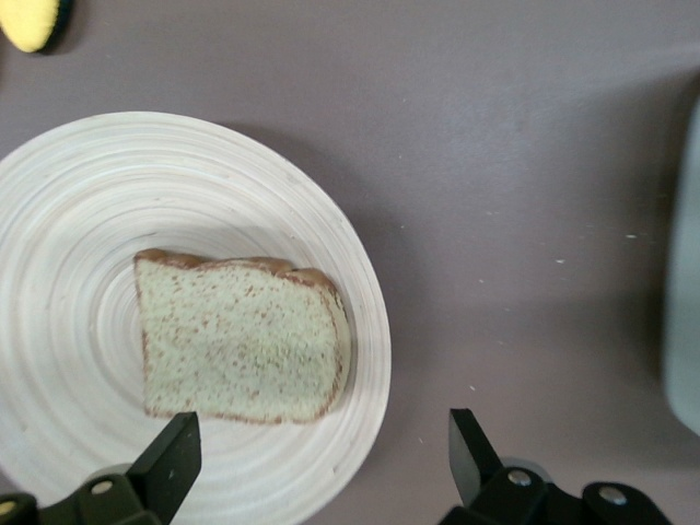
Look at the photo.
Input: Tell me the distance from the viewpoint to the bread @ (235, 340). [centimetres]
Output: 28.0 centimetres or so.
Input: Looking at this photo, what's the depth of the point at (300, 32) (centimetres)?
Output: 27.3 centimetres or so.
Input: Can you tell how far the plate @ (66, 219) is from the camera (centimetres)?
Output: The plate @ (66, 219) sits about 28.6 centimetres away.
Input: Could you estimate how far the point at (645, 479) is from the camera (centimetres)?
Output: Somewhere near 30.9 centimetres.
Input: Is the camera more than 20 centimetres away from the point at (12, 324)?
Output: Yes
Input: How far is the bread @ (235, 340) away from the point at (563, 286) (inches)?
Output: About 8.9 inches apart.
